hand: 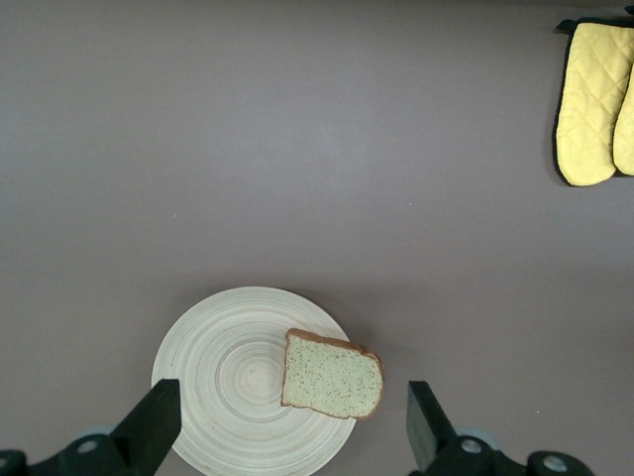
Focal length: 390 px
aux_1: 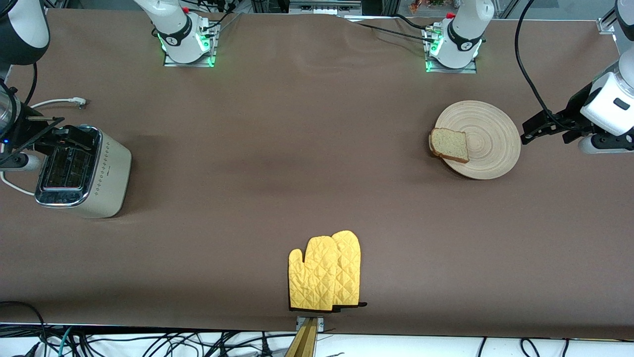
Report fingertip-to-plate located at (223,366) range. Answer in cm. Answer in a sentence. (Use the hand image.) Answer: The plate located at (223,366) lies roughly 44.6 cm from the fingertips.
